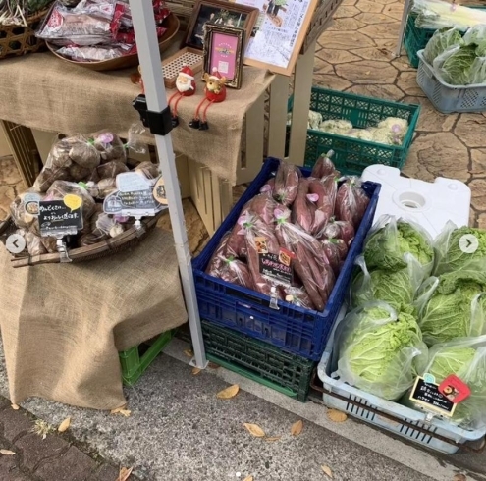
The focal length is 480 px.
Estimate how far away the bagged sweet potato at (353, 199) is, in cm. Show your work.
Opposite edges: (358, 177), (346, 221)
Physical size ≈ 24.6 cm
Size in the image = sqrt((358 - 346)^2 + (221 - 177)^2) = 46 px
Distance = focal length * physical size / size in the image = 480 * 24.6 / 46 = 256.7 cm
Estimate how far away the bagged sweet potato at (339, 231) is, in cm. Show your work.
Opposite edges: (324, 227), (353, 237)
Physical size ≈ 15.6 cm
Size in the image = sqrt((353 - 324)^2 + (237 - 227)^2) = 31 px
Distance = focal length * physical size / size in the image = 480 * 15.6 / 31 = 241.5 cm
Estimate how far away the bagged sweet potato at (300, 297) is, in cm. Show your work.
Opposite edges: (284, 298), (313, 305)
Physical size ≈ 13.3 cm
Size in the image = sqrt((313 - 284)^2 + (305 - 298)^2) = 30 px
Distance = focal length * physical size / size in the image = 480 * 13.3 / 30 = 212.8 cm
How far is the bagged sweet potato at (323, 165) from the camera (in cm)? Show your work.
Opposite edges: (333, 150), (312, 176)
Physical size ≈ 19.2 cm
Size in the image = sqrt((333 - 312)^2 + (176 - 150)^2) = 33 px
Distance = focal length * physical size / size in the image = 480 * 19.2 / 33 = 279.3 cm
